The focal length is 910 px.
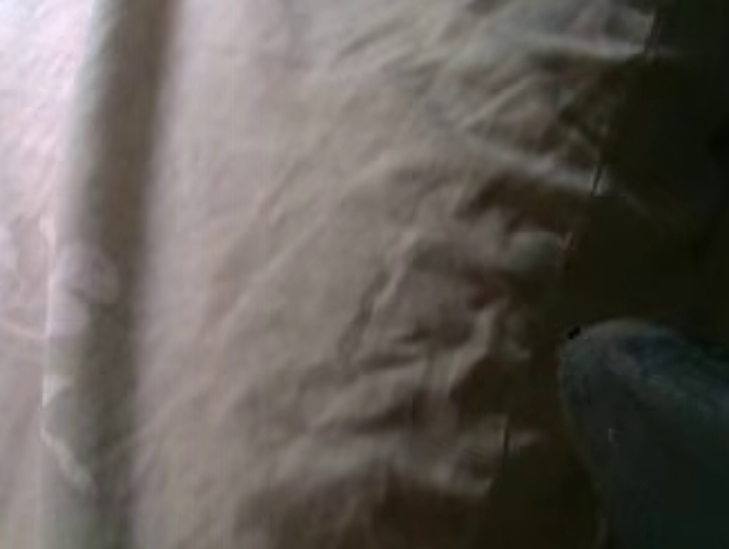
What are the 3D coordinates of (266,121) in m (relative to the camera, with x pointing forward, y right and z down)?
(0.270, -0.030, -0.046)

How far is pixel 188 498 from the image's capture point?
0.19 meters

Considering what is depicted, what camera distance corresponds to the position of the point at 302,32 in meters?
0.29

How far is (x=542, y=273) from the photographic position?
24.7 cm

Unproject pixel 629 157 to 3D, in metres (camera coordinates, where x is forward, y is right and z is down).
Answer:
(0.279, 0.079, -0.034)

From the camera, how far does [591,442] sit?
102mm

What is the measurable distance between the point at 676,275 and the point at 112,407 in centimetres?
18.8

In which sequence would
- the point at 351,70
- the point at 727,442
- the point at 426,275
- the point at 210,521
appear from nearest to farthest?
1. the point at 727,442
2. the point at 210,521
3. the point at 426,275
4. the point at 351,70

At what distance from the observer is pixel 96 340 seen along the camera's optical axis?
217mm

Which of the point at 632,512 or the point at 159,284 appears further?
the point at 159,284

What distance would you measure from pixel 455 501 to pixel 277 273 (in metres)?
0.07

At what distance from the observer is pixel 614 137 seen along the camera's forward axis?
27.6 cm

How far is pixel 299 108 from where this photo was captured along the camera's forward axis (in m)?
0.27

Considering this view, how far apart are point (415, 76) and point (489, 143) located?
33 millimetres

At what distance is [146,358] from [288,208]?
59 millimetres

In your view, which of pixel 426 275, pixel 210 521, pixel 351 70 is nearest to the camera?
pixel 210 521

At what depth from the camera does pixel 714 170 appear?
0.34m

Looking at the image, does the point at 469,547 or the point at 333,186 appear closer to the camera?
the point at 469,547

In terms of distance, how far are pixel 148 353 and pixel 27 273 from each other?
0.167 ft

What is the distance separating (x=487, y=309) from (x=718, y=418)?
158 millimetres

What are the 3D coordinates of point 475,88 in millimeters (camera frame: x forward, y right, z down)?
(269, 32, -54)

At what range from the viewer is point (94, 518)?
0.19m
